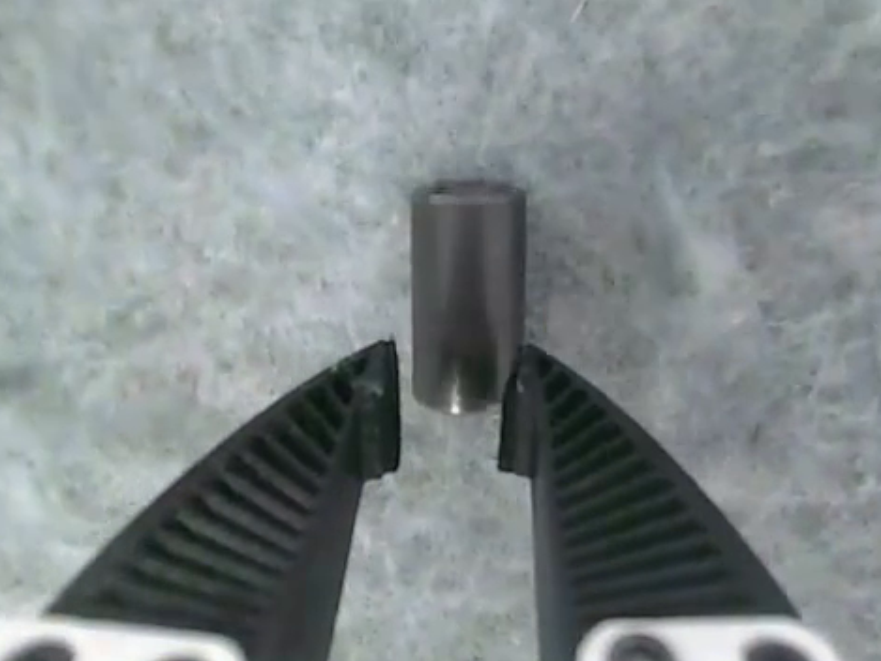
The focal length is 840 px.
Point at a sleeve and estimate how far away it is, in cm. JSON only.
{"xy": [468, 275], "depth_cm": 12.3}
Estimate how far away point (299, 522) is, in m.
0.092
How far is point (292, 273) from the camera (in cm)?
14.1
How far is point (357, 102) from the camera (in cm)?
13.6
